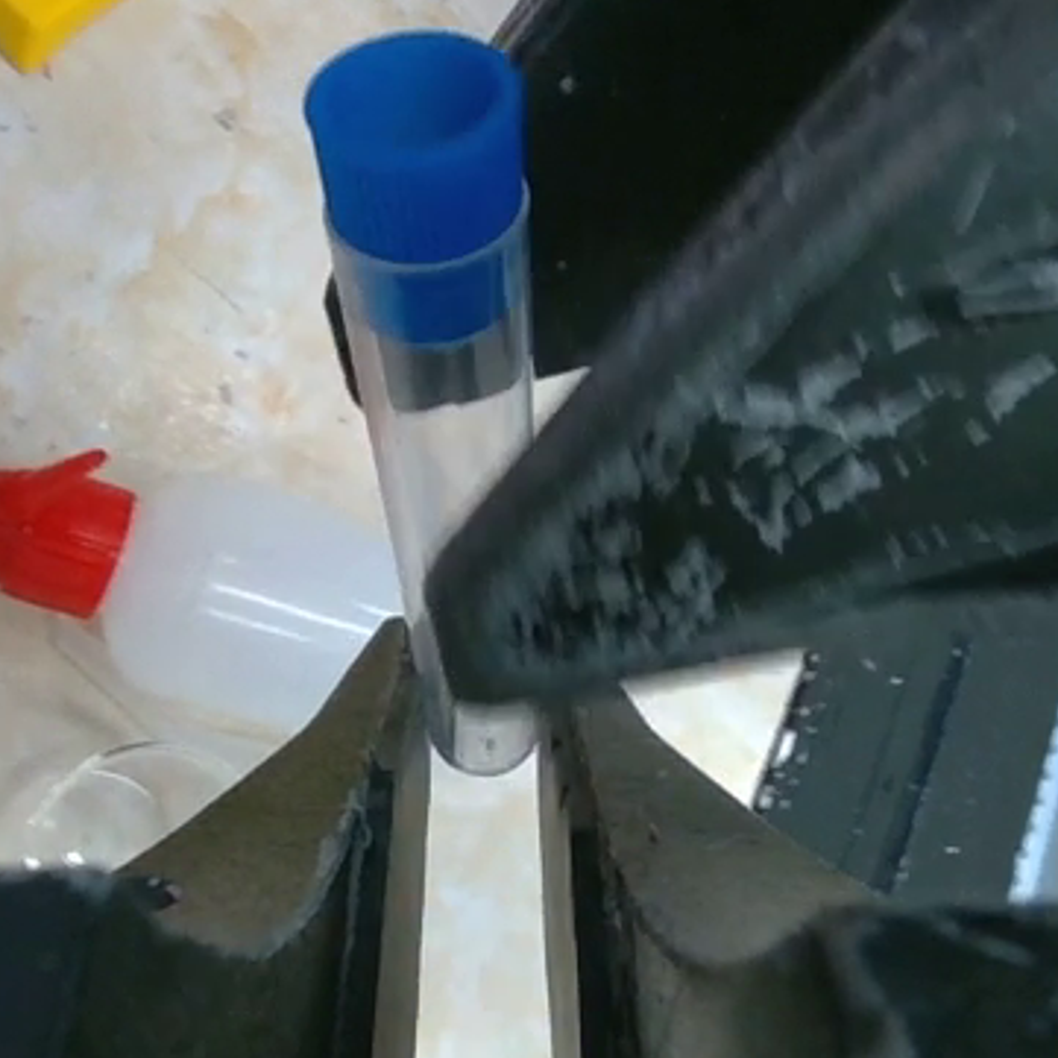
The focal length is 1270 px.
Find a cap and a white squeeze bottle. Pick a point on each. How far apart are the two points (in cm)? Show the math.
Cap: at (45, 517), depth ~ 29.7 cm
White squeeze bottle: at (232, 584), depth ~ 31.1 cm
Gap in the image plane ~ 4.5 cm
Depth gap = 31.1 - 29.7 = 1.4 cm
Distance = sqrt(gap in the image plane**2 + depth gap**2) = sqrt(4.5**2 + 1.4**2) = 4.7 cm
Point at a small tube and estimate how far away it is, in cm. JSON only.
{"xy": [414, 101], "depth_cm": 7.3}
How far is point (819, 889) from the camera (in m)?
0.077
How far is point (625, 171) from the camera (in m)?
0.099
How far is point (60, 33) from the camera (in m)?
0.356
